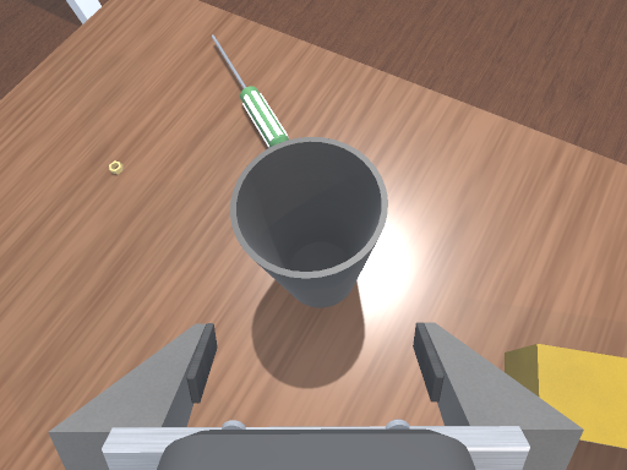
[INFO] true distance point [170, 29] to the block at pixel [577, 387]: 0.46 m.
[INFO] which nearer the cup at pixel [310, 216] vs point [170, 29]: The cup at pixel [310, 216].
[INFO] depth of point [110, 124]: 0.36 m.
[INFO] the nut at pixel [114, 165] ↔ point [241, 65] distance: 0.15 m.
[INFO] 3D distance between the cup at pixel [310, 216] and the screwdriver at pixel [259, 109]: 0.13 m.
